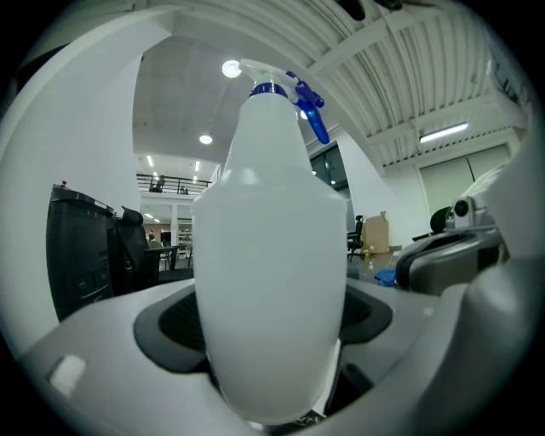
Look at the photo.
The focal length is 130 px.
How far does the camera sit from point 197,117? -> ~3720 mm
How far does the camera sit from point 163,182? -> ~4431 mm
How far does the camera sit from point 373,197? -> ~3413 mm
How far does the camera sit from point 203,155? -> ~5387 mm
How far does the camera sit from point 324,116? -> ~4150 mm
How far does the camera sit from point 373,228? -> ~3362 mm
